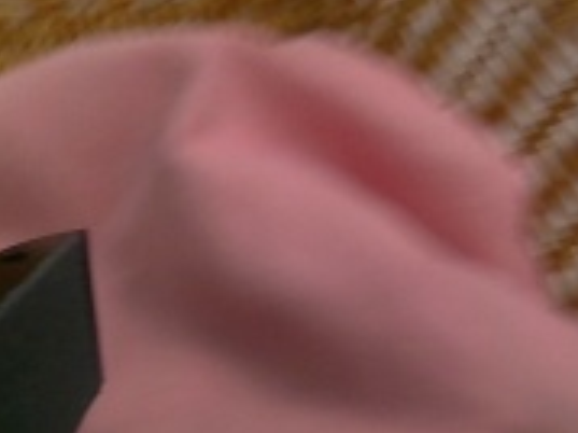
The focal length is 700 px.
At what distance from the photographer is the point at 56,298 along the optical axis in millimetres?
87

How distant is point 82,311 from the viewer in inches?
3.75

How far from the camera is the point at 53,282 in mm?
87

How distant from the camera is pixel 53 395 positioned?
0.085 meters

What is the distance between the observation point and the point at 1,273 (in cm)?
8.5
